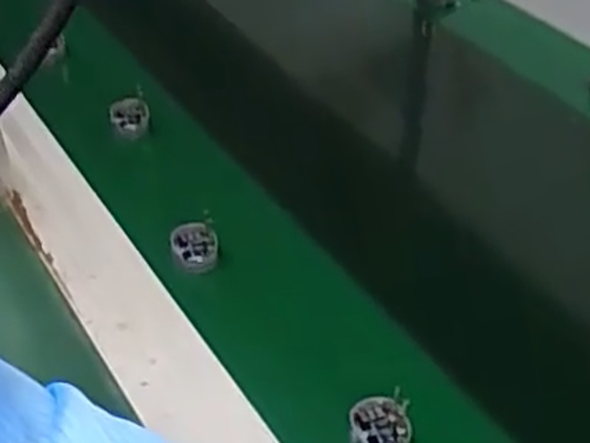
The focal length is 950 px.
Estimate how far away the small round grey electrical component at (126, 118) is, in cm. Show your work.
Endpoints: (129, 97), (129, 139)
True size ~ 2.9 cm
Apparent size = 139 - 97 = 42 px
Distance = focal length * true size / apparent size = 950 * 2.9 / 42 = 65.6 cm
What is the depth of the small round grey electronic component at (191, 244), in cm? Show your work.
Endpoints: (197, 222), (197, 273)
True size ~ 2.9 cm
Apparent size = 273 - 222 = 51 px
Distance = focal length * true size / apparent size = 950 * 2.9 / 51 = 54.0 cm
